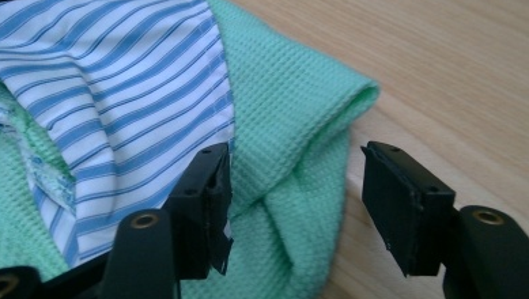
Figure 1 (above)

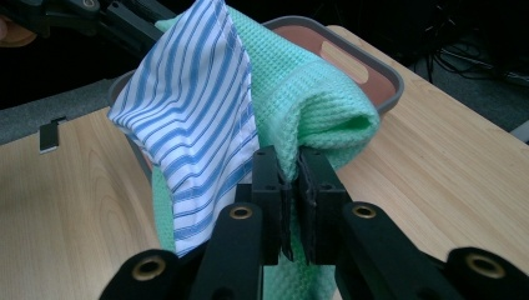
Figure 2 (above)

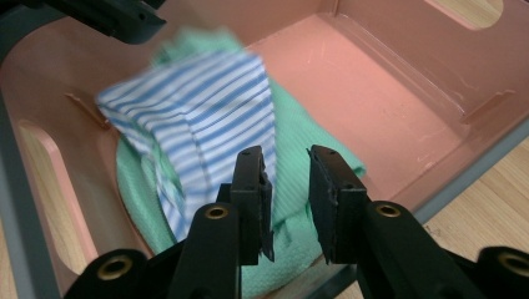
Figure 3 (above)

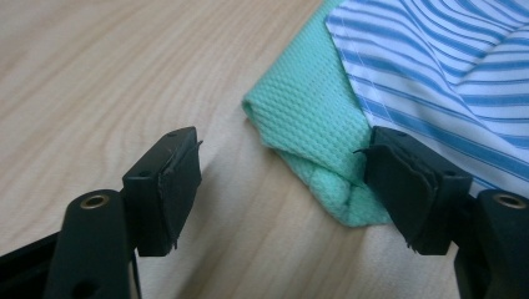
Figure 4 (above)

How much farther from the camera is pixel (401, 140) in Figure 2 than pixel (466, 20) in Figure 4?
21.5 cm
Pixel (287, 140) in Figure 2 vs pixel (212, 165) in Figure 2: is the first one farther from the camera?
no
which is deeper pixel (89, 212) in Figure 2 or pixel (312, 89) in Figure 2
pixel (89, 212) in Figure 2
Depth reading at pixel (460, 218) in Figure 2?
28.6 cm
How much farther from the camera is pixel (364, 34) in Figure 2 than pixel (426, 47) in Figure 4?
142.3 cm
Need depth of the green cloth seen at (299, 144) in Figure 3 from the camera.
17.3 cm
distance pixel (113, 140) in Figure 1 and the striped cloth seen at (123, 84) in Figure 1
2.7 cm
